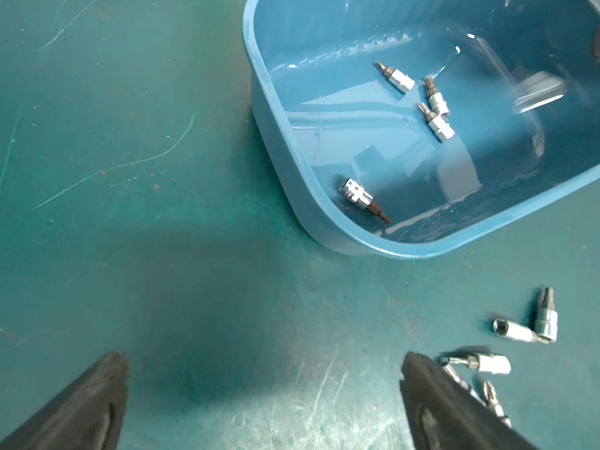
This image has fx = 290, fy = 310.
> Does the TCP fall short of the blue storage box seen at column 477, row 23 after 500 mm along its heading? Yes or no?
no
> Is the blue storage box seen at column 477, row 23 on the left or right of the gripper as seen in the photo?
Right, as far as I can tell.
